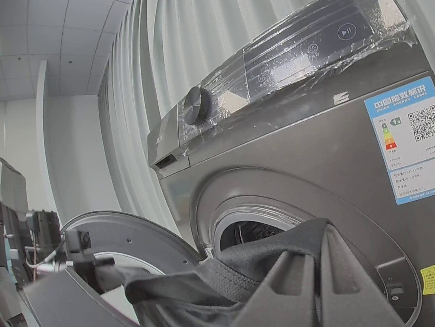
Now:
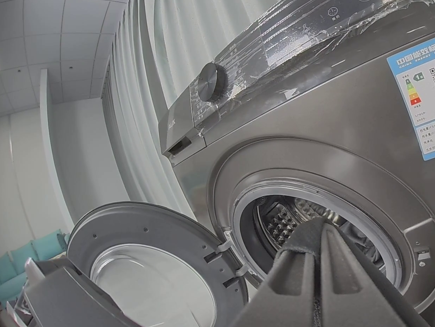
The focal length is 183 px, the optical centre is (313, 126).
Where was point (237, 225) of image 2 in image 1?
[218, 245]
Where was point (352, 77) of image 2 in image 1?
[328, 118]
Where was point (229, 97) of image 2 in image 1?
[212, 124]
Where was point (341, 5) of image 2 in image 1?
[322, 42]
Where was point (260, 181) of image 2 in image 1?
[240, 206]
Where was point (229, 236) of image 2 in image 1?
[210, 253]
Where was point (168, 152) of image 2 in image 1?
[155, 166]
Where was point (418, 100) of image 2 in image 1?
[394, 145]
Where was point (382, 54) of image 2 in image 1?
[360, 96]
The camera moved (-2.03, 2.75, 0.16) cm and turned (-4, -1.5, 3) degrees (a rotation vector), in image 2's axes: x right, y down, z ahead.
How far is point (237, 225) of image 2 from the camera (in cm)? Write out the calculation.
Same point in image 1: (218, 245)
Lens distortion: too large to triangulate
Depth ≈ 32.5 cm
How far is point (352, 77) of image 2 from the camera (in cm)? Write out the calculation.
Same point in image 1: (328, 118)
Lens distortion: small
Corrected for the turn = (328, 118) rotated by (4, 1.5, -3) degrees = (332, 104)
Disparity in y = 104 - 77 = 27 px
Pixels from centre = 104 - 126 = -22 px
Depth = (focal length × move down - pixels from centre × move ahead) / disparity = (183 × 2.75 - (-22) × 0.16) / 27 = (503.25 - (-3.52)) / 27 = 506.77 / 27 = 18.8 cm
